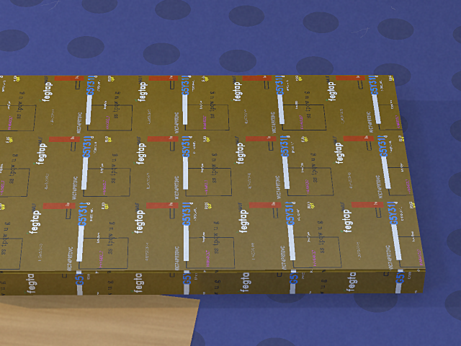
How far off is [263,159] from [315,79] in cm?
8.0

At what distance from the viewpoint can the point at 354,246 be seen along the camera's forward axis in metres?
0.84

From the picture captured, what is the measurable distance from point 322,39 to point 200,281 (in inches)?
9.32

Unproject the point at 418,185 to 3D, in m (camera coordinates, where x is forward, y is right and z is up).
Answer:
(0.905, 0.106, -0.007)

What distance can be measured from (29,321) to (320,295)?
152mm

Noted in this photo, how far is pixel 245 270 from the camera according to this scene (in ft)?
2.71

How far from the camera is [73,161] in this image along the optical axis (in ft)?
2.91

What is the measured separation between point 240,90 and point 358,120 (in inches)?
2.85

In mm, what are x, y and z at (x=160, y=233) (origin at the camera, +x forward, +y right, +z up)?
(846, -37, -32)

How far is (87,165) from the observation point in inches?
34.88

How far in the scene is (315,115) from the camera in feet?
3.03

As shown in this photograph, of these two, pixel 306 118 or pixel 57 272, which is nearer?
pixel 57 272

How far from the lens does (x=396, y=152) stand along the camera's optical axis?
899 millimetres

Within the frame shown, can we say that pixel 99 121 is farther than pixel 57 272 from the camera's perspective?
Yes

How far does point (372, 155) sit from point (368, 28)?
5.70 inches

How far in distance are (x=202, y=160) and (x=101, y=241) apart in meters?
0.08

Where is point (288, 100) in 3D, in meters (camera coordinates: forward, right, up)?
(0.932, 0.034, 0.042)

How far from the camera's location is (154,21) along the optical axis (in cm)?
101.7

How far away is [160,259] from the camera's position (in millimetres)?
831

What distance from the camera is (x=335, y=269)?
2.720 feet
